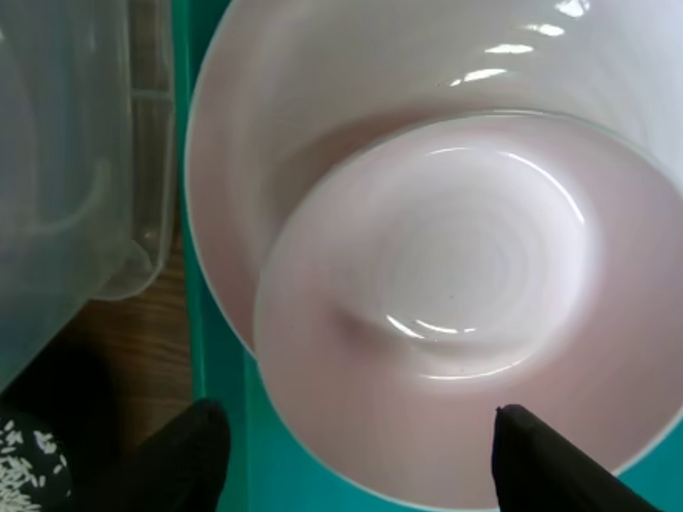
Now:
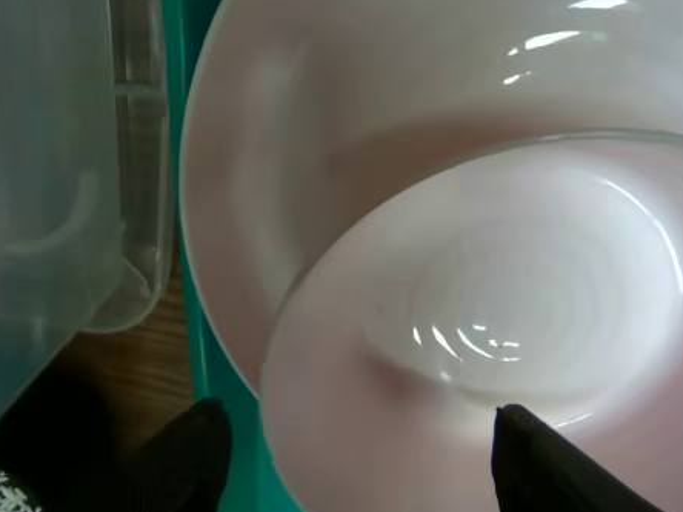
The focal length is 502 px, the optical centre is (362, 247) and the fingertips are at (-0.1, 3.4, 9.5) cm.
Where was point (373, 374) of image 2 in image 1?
[344, 328]
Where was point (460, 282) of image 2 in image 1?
[410, 246]
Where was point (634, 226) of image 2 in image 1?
[549, 198]
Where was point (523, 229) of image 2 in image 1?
[458, 202]
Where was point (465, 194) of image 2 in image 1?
[410, 174]
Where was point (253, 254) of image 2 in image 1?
[242, 226]
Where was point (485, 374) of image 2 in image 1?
[437, 327]
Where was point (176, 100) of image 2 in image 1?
[182, 98]
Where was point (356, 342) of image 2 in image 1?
[328, 300]
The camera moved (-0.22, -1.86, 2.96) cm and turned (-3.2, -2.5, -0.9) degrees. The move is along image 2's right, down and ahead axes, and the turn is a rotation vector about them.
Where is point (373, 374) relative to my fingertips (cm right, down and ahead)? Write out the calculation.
In image 1: (344, 328)
Lens distortion: small
Corrected for the turn = (344, 328) rotated by (3.2, 2.5, 0.9) degrees = (365, 299)
Parallax in y = 299 - 374 = -75 px
Pixels from centre = 299 - 247 = 52 px
Depth = (focal length × move down - pixels from centre × move ahead) / parallax = (502 × (-1.86) - 52 × 2.96) / (-75) = (-933.72 - 153.92) / (-75) = -1087.64 / (-75) = 14.5 cm
Right of the camera = (x - centre x) × depth / focal length = (373 - 362) × 14.5 / 502 = 0.3 cm
Down from the camera = (y - centre y) × depth / focal length = (374 - 247) × 14.5 / 502 = 3.7 cm
Offset = (right, down, depth) - fingertips = (0.3, 3.7, 14.5) - (-0.1, 3.4, 9.5) = (0.4, 0.3, 5.0) cm
Between the fingers? no
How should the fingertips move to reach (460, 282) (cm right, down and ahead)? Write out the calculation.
In image 1: (410, 246)
Lens distortion: small
Corrected for the turn = (410, 246) rotated by (3.2, 2.5, 0.9) degrees = (433, 219)
Parallax in y = 219 - 282 = -63 px
Pixels from centre = 219 - 247 = -28 px
Depth = (focal length × move down - pixels from centre × move ahead) / parallax = (502 × (-1.86) - (-28) × 2.96) / (-63) = (-933.72 - (-82.88)) / (-63) = -850.84 / (-63) = 13.5 cm
Right of the camera = (x - centre x) × depth / focal length = (460 - 362) × 13.5 / 502 = 2.6 cm
Down from the camera = (y - centre y) × depth / focal length = (282 - 247) × 13.5 / 502 = 0.9 cm
Offset = (right, down, depth) - fingertips = (2.6, 0.9, 13.5) - (-0.1, 3.4, 9.5) = (2.7, -2.5, 4.0) cm
Between the fingers? no
